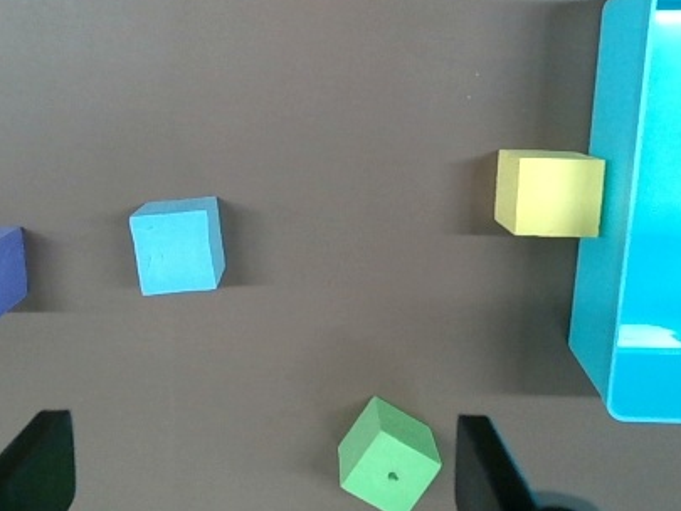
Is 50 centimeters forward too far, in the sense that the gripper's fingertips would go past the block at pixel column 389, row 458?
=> Yes.
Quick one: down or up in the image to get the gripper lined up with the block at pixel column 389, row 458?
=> down
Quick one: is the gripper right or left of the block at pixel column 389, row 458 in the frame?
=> left
